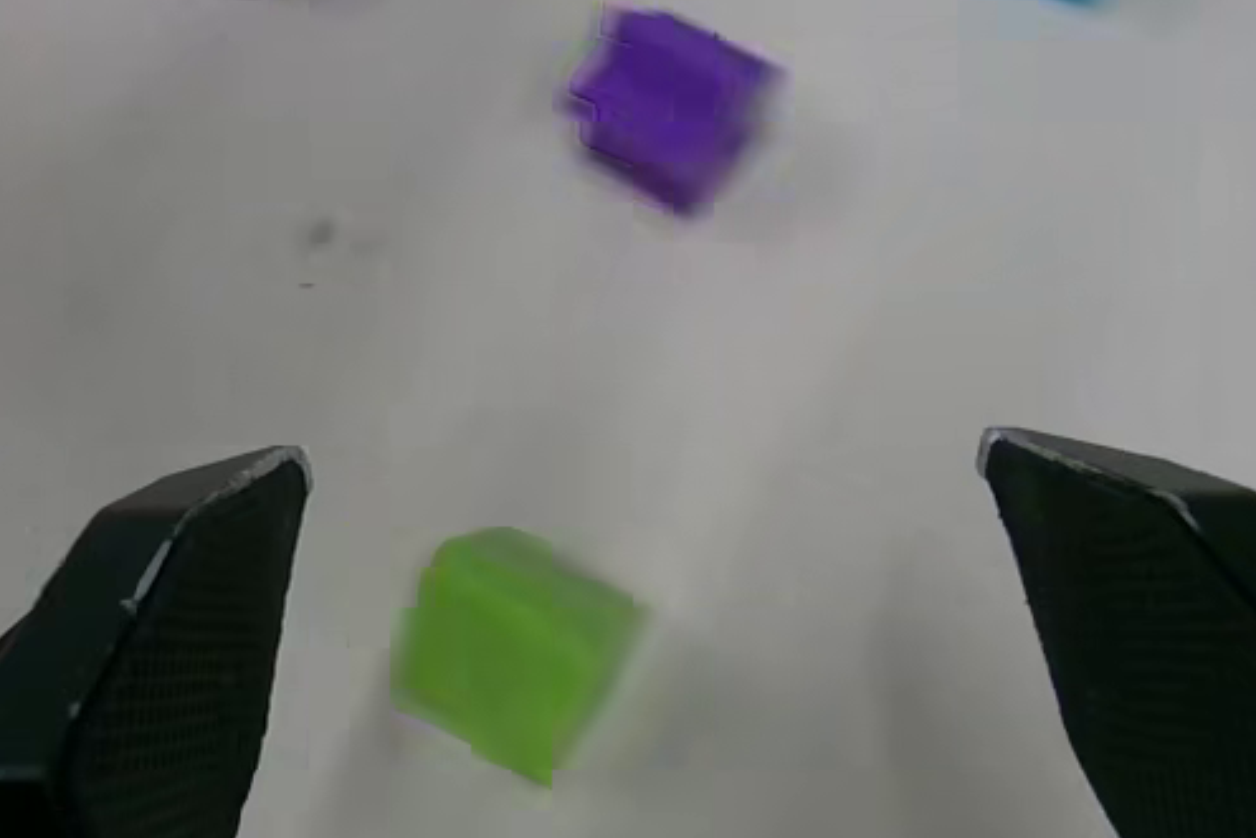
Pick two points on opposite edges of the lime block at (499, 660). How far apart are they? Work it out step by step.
Real size: about 3.2 cm
Endpoints: (454, 734), (562, 557)
Size in pixels = sqrt((562 - 454)^2 + (734 - 557)^2) = 207 px
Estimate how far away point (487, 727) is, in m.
0.140
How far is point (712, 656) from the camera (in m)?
0.153
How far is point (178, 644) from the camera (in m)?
0.069
